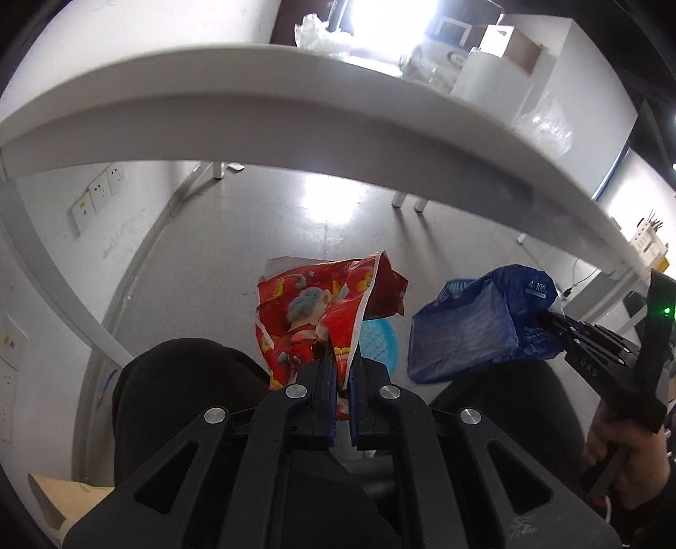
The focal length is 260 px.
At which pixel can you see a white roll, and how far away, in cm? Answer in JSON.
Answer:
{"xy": [492, 84], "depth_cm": 14.8}

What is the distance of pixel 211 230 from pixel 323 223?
0.518m

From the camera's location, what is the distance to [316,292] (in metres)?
0.144

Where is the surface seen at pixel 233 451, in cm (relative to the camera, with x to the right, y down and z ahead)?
(-3.5, 5.5, 6.4)

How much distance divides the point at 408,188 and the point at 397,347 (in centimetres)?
50.4

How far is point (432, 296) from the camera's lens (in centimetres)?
109.0

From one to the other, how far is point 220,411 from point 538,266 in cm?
226.8

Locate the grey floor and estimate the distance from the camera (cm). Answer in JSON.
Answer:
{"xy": [262, 236], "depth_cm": 105.0}

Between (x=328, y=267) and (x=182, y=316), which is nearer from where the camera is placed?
(x=328, y=267)

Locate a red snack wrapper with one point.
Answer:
(314, 321)

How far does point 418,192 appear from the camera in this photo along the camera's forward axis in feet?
0.480

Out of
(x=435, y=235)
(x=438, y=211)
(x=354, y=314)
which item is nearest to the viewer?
(x=354, y=314)

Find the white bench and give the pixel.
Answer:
[296,110]

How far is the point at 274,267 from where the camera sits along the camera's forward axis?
155mm

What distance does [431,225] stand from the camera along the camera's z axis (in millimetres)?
1482

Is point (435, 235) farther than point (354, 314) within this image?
Yes

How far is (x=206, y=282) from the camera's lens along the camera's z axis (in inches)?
33.07

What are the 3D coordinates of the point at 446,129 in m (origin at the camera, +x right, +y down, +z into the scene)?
(0.051, -0.073, 0.104)

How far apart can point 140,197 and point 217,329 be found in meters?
0.562

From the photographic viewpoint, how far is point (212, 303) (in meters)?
0.798

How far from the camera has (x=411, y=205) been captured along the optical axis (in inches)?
61.69
